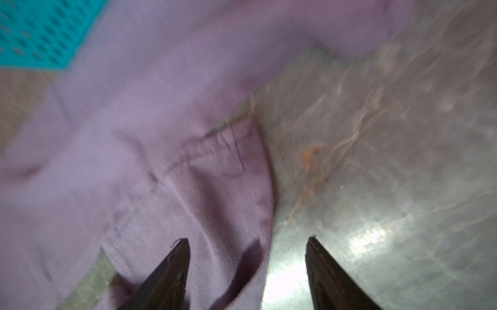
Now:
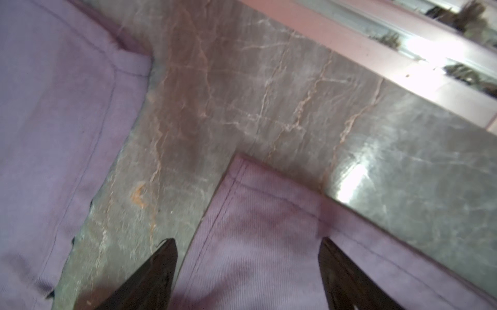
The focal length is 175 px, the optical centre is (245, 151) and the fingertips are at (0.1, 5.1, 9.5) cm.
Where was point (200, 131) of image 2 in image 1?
[432, 123]
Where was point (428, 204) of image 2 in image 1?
out of view
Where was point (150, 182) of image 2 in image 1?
[333, 148]
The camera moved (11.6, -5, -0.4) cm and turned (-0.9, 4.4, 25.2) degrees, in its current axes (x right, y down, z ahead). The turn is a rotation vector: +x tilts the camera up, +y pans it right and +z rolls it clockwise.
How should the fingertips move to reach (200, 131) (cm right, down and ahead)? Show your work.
Same point in image 1: (432, 123)
Lens distortion: small
Corrected for the turn = (432, 123) rotated by (0.9, -4.4, -25.2) degrees = (379, 53)
Shift in x = 379 - 200 = 179 px
Pixels from centre = 379 - 245 = 134 px
Depth = (focal length * move right - pixels from centre * move ahead) / shift = (175 * 11.6 - 134 * (-0.4)) / 179 = (2030 - (-53.6)) / 179 = 2083.6 / 179 = 11.6 cm
Right of the camera = (x - centre x) * depth / focal length = (200 - 245) * 11.6 / 175 = -3.0 cm
Down from the camera = (y - centre y) * depth / focal length = (131 - 151) * 11.6 / 175 = -1.3 cm
Offset = (right, down, depth) - fingertips = (-3.0, -1.3, 11.6) - (0.1, 5.1, 9.5) = (-3.1, -6.4, 2.1) cm
Would closing now pinch that exact spot? no
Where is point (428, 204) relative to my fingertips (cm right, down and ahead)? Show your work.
Same point in image 1: out of view, so can't triangulate
Depth by eye ~ 9.4 cm
Right of the camera ~ 9.9 cm
Down from the camera ~ 2.7 cm
Offset = (right, down, depth) - fingertips = (9.9, 2.7, 9.4) - (0.1, 5.1, 9.5) = (9.8, -2.4, -0.1) cm
Would closing now pinch that exact spot? no
